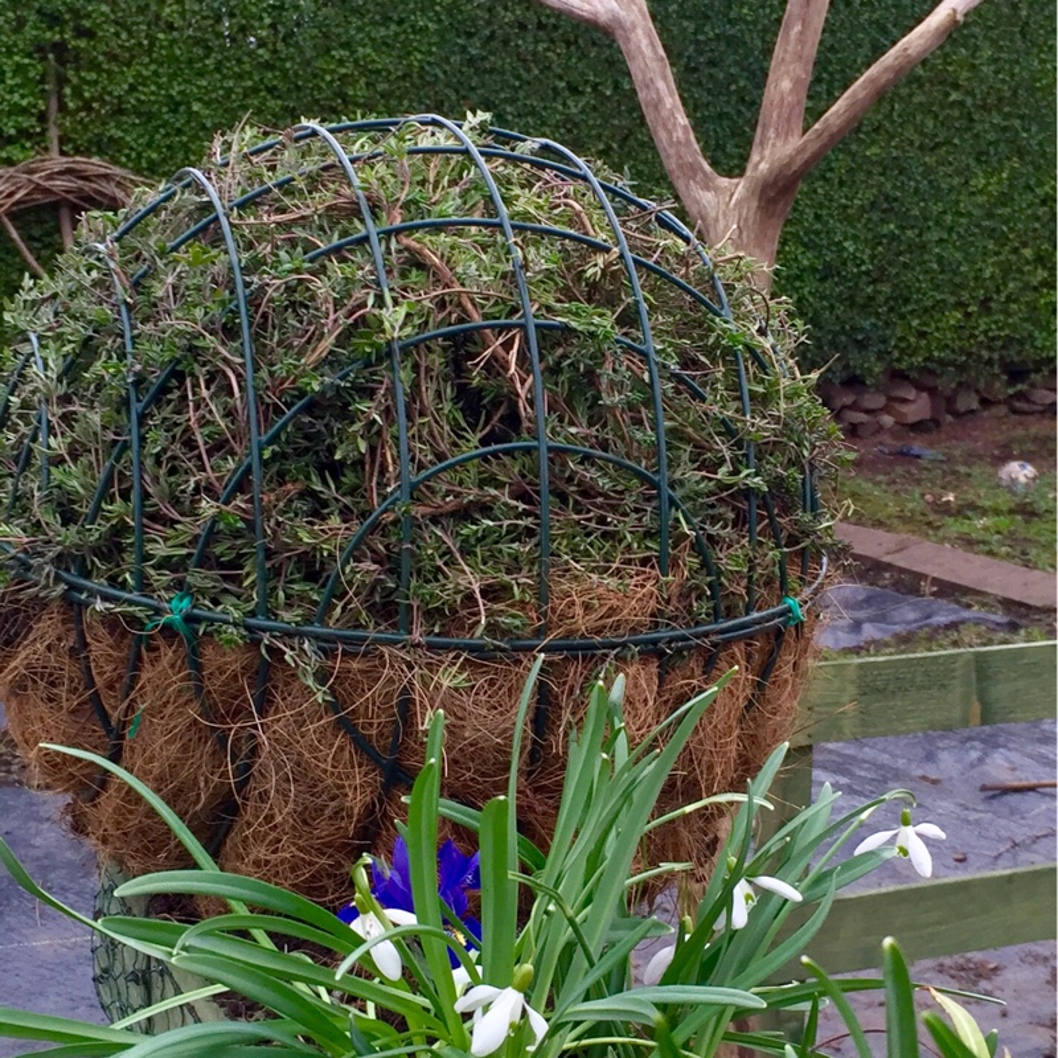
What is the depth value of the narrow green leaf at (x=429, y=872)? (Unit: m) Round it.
0.66 m
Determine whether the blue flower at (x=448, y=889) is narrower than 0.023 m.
No
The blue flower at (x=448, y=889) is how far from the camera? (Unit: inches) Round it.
29 in
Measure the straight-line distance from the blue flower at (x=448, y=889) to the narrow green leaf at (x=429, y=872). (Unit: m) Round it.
0.07 m
